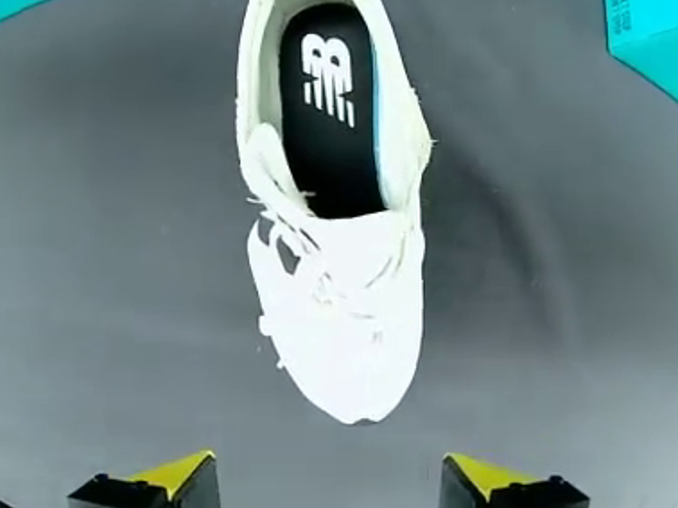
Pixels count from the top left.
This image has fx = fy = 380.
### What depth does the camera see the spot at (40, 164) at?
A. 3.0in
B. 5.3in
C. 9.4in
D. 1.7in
C

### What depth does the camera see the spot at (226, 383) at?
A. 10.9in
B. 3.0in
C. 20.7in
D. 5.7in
A

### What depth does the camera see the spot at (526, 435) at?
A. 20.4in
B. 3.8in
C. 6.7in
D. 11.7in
D

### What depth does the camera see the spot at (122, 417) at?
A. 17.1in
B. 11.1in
B

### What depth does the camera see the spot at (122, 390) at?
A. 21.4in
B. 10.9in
B

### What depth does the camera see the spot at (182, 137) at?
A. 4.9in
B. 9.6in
B

